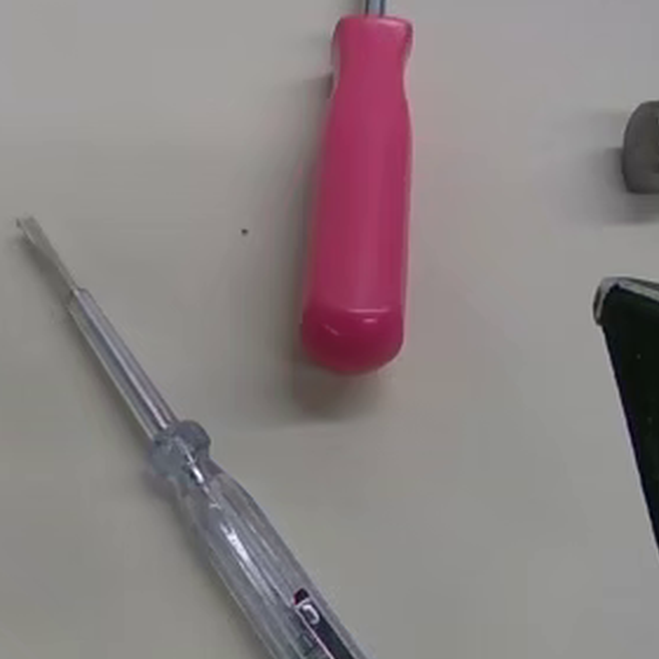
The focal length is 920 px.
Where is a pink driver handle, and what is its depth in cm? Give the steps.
Location: (359, 195)
Edge pixels: (312, 190), (408, 197)
Apparent size = √((408 - 312)² + (197 - 190)²) = 96 px
Actual size ≈ 2.1 cm
Distance from the camera = focal length × actual size / apparent size = 920 × 2.1 / 96 = 20.1 cm
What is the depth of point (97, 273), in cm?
21.3
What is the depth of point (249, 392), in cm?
19.3
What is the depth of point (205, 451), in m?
0.186
